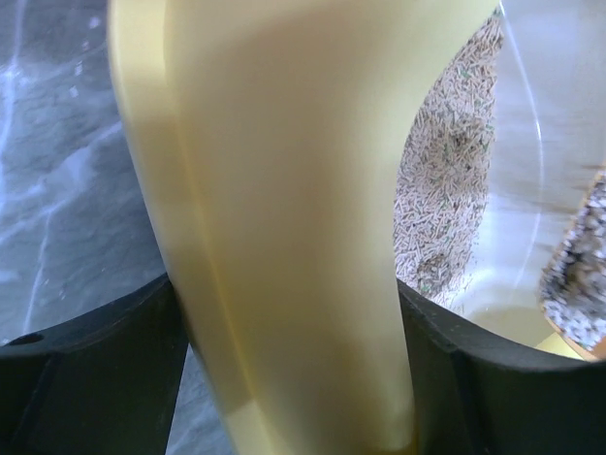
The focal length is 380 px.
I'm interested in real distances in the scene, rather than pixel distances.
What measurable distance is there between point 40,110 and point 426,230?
0.733 ft

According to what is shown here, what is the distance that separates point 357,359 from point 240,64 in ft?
0.27

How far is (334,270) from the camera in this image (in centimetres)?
9.6

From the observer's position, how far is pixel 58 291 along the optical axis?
0.565 ft

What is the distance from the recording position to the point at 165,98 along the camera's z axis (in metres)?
0.10

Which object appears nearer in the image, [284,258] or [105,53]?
[284,258]

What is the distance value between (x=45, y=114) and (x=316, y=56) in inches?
5.02

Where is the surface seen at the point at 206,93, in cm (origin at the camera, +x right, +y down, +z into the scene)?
(-2.6, -3.5, 10.1)

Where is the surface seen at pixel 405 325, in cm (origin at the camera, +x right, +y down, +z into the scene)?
(2.8, 2.6, 10.2)

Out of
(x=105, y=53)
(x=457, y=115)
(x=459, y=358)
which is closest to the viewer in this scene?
(x=459, y=358)

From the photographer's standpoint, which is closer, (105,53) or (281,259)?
(281,259)

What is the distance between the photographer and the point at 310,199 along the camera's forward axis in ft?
0.31

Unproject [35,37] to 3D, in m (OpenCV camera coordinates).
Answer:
(-0.105, -0.075, 0.147)

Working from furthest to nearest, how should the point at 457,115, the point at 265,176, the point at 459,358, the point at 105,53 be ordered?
1. the point at 457,115
2. the point at 105,53
3. the point at 265,176
4. the point at 459,358

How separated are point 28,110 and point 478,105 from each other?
0.831 feet

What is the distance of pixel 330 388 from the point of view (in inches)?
4.09

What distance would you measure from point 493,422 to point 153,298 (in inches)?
3.39

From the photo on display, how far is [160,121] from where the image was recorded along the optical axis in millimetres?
104

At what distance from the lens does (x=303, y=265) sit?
98 mm

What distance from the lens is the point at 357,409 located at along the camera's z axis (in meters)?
0.10

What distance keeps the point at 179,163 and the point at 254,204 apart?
25 mm

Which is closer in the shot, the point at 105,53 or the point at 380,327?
the point at 380,327

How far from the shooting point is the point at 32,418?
2.37 inches
